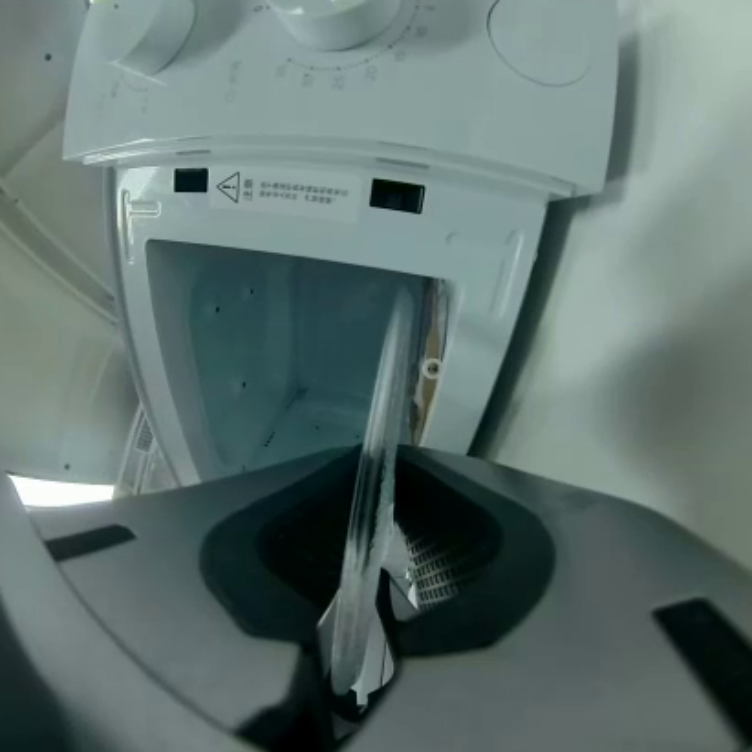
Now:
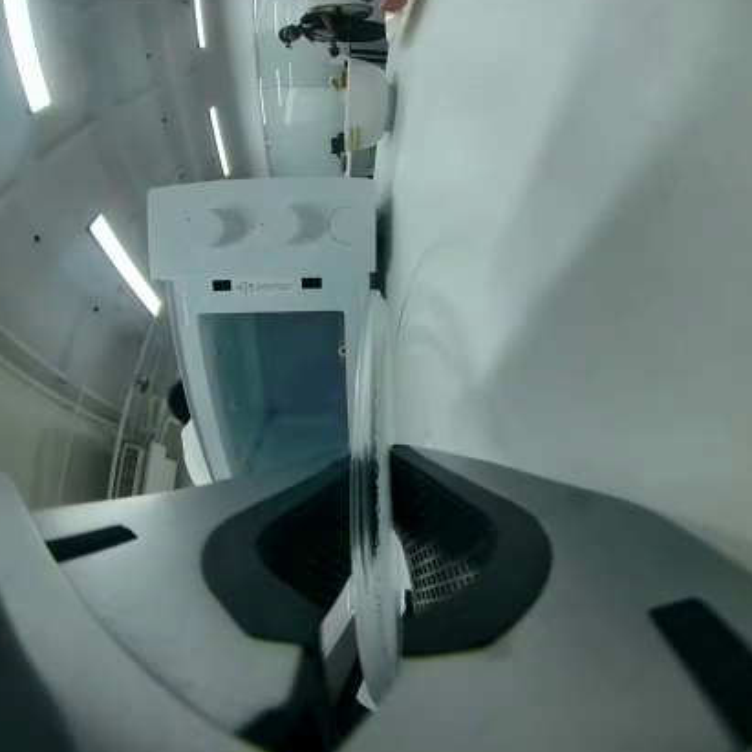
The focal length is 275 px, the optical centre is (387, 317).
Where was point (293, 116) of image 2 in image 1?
hidden
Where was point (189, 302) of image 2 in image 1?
[134, 214]
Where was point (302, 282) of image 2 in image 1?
[374, 191]
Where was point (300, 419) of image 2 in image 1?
[333, 410]
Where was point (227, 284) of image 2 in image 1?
[202, 178]
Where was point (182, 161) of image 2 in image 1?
hidden
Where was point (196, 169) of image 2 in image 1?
hidden
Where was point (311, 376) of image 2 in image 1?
[359, 356]
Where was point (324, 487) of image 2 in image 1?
on the gripper
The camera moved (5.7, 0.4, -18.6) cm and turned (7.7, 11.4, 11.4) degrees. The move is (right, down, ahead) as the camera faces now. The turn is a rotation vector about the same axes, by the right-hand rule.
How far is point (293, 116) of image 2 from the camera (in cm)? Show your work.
Same point in image 1: hidden, so can't triangulate
Estimated depth ≈ 396.3 cm
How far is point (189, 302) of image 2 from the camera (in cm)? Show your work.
Same point in image 1: (134, 214)
Lens distortion: too large to triangulate
Estimated depth ≈ 27.9 cm
